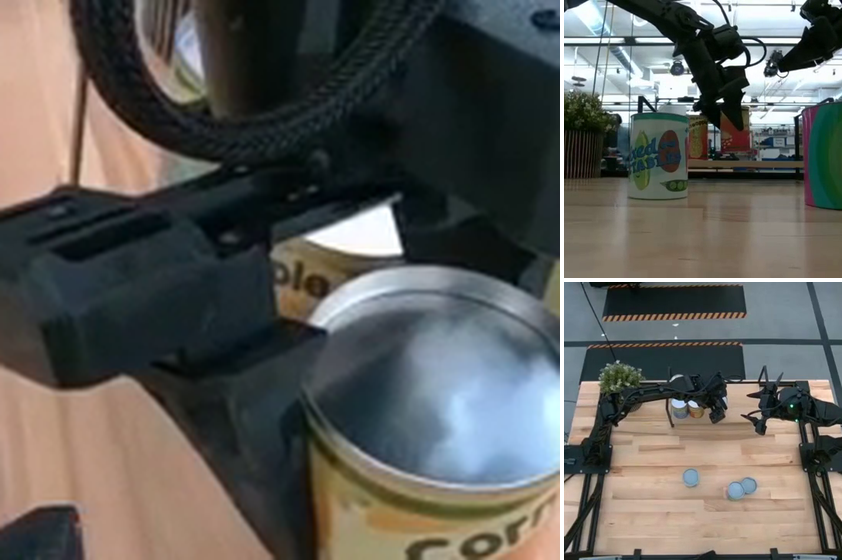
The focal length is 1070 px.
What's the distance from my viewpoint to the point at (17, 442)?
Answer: 39.6 cm
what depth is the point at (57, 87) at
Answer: 57.2 cm
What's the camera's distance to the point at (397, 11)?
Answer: 19.4 cm
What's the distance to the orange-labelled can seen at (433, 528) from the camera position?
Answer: 22.9 cm
